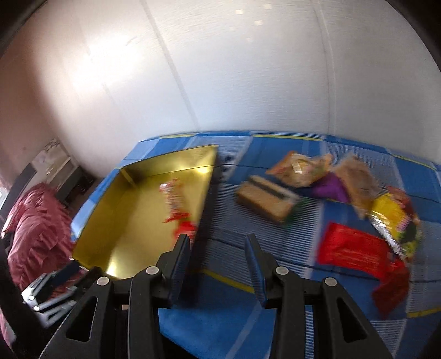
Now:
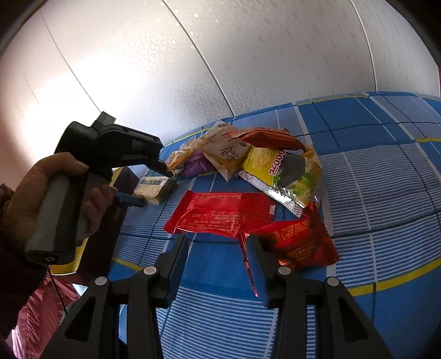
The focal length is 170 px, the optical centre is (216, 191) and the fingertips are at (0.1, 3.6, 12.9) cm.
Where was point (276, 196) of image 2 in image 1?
[394, 247]
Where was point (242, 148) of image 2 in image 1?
[375, 193]
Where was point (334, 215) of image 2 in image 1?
[414, 267]
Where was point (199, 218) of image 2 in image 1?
[349, 254]
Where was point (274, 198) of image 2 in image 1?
[392, 248]
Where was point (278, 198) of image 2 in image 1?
[395, 249]
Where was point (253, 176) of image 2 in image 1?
[381, 224]
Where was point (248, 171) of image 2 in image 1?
[378, 218]
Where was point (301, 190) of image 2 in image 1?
[411, 250]
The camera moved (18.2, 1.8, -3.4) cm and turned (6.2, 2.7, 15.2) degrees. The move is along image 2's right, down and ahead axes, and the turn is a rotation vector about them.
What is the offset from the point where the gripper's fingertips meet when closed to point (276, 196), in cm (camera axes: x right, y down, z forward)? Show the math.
Match in image 1: (394, 247)
Lens distortion: too large to triangulate
Estimated depth ≈ 15.7 cm
Right of the camera ≈ 5.7 cm
Down from the camera ≈ 0.5 cm
Offset = (right, down, depth) - fingertips = (5.7, 0.5, 15.7) - (0.1, 3.6, 12.9) = (5.6, -3.1, 2.8) cm
Between the fingers? no
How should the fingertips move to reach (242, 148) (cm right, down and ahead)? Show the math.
Match in image 1: (375, 193)
Lens distortion: too large to triangulate
Estimated depth ≈ 21.0 cm
Right of the camera = (x - centre x) · depth / focal length = (242 - 216) · 21.0 / 170 = 3.2 cm
Down from the camera = (y - centre y) · depth / focal length = (148 - 191) · 21.0 / 170 = -5.3 cm
Offset = (right, down, depth) - fingertips = (3.2, -5.3, 21.0) - (0.1, 3.6, 12.9) = (3.1, -8.9, 8.1) cm
Between the fingers? no
